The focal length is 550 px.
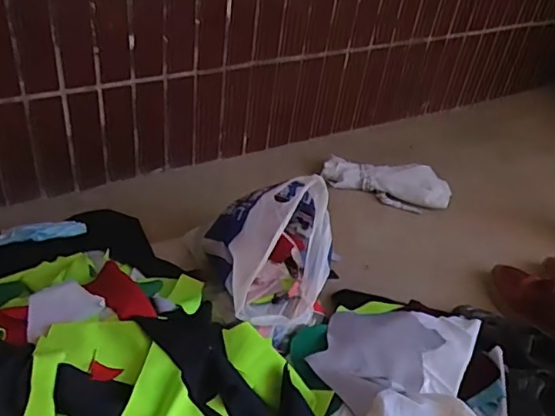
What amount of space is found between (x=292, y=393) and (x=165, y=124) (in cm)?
65.5

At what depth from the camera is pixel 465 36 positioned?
4.850 ft

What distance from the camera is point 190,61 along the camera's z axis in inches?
44.37

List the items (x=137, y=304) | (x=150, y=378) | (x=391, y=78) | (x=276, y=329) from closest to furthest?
1. (x=150, y=378)
2. (x=137, y=304)
3. (x=276, y=329)
4. (x=391, y=78)

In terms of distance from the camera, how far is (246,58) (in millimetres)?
1183

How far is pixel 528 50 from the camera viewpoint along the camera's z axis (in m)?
1.611

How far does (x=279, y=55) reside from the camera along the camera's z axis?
122.2 centimetres

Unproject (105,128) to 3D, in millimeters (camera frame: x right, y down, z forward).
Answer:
(-351, -162, 1129)

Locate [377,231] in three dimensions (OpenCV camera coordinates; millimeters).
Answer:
(230, 53, 1269)

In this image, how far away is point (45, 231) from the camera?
103.4 cm

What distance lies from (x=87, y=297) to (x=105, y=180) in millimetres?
484

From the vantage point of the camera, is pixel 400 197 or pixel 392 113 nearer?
pixel 400 197

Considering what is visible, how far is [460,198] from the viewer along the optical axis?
4.216 feet

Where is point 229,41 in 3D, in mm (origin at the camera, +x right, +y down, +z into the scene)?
(-99, -345, 1143)

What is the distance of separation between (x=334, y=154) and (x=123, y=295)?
701mm

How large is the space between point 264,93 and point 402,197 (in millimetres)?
397

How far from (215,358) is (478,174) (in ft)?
2.967

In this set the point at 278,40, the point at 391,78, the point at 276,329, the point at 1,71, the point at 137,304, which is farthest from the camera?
the point at 391,78

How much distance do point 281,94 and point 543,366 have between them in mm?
782

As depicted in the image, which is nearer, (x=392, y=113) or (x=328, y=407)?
(x=328, y=407)

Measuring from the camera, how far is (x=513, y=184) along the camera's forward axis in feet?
4.365

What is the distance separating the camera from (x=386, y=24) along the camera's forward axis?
51.75 inches

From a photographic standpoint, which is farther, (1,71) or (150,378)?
(1,71)
